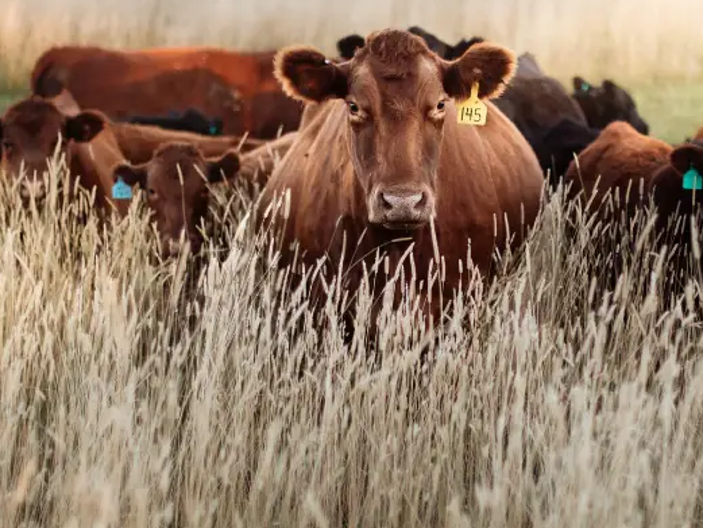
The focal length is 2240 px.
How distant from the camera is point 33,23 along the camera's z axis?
28.4m

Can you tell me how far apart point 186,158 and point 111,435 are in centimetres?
845

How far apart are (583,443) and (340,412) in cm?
247

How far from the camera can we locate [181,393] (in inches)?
378

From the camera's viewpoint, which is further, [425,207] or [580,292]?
[580,292]

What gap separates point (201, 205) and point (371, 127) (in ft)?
17.4

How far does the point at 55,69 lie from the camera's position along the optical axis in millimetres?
31169

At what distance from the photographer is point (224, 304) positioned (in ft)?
29.5

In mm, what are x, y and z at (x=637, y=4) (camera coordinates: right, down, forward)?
(3099, -2808, 24180)

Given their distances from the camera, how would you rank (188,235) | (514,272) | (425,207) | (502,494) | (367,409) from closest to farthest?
(502,494)
(367,409)
(425,207)
(514,272)
(188,235)

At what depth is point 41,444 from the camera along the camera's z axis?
852 centimetres

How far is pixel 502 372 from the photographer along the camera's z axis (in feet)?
26.6

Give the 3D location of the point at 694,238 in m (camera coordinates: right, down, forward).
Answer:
(1.63, -0.12, 10.60)

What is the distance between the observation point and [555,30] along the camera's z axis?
25.1 meters

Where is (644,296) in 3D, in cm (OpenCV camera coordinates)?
(169, 19, 1291)

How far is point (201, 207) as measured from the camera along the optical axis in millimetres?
15265

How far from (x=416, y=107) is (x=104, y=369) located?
8.00ft

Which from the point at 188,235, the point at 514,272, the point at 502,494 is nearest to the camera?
the point at 502,494

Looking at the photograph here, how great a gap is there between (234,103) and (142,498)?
2463cm

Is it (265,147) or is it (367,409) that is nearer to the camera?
(367,409)

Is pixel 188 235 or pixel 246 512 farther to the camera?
pixel 188 235

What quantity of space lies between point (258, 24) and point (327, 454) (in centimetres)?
1995

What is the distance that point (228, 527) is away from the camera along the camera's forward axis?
23.1 feet
